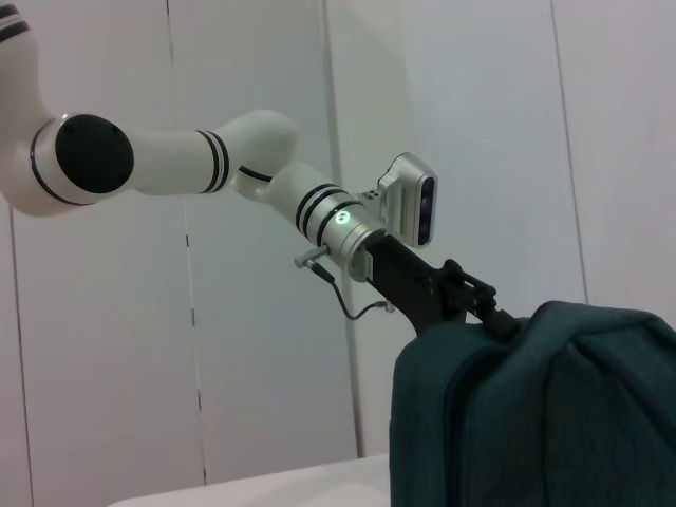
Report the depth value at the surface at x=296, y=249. Measured from the camera, the surface at x=296, y=249 is 1.39 m away.
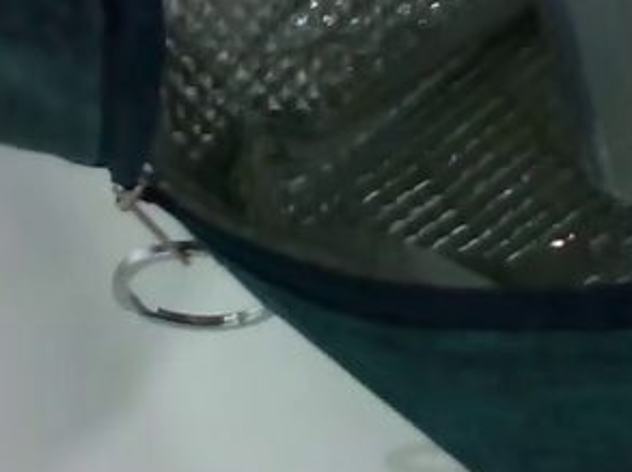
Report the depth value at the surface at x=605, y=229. Measured from the camera, the surface at x=605, y=229 is 0.24 m away.
